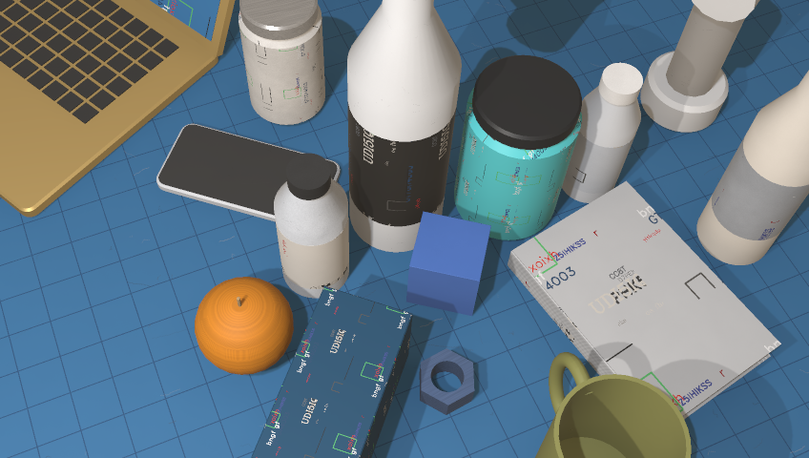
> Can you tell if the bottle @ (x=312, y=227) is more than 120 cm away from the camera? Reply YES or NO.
NO
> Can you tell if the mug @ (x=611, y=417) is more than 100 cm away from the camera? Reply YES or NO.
NO
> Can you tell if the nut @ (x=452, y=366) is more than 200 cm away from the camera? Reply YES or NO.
NO
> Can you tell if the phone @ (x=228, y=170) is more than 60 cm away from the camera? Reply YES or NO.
YES
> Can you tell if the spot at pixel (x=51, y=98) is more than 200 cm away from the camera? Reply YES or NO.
NO
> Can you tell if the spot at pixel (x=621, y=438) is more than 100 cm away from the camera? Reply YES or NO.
NO
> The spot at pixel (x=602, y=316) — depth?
Roughly 74.1 cm from the viewpoint.
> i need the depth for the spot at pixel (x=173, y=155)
I'd estimate 82.0 cm.
